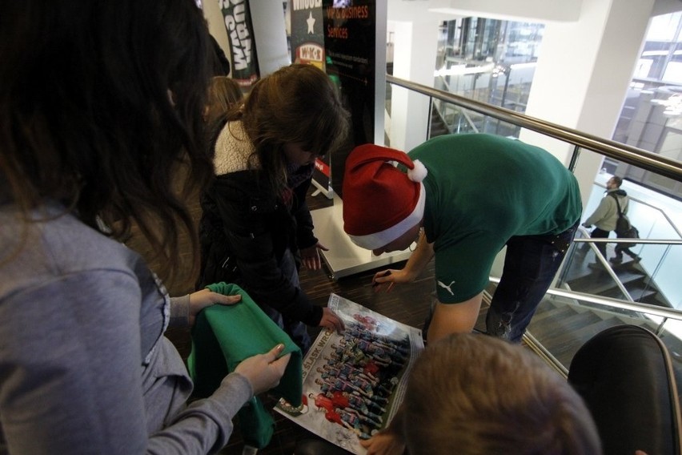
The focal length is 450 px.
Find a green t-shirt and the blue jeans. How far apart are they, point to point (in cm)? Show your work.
Green t-shirt: at (489, 204), depth ≈ 115.4 cm
Blue jeans: at (525, 282), depth ≈ 152.6 cm
Gap across the image ≈ 34.6 cm
Depth gap = 152.6 - 115.4 = 37.2 cm
Total distance = sqrt(gap across the image^2 + depth gap^2) = sqrt(34.6^2 + 37.2^2) = 50.8 cm
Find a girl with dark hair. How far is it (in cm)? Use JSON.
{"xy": [271, 194], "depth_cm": 129.3}
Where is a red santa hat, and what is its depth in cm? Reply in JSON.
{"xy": [381, 195], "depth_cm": 113.5}
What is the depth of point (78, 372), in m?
0.582
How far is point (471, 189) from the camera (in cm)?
117.1
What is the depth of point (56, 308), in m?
0.564
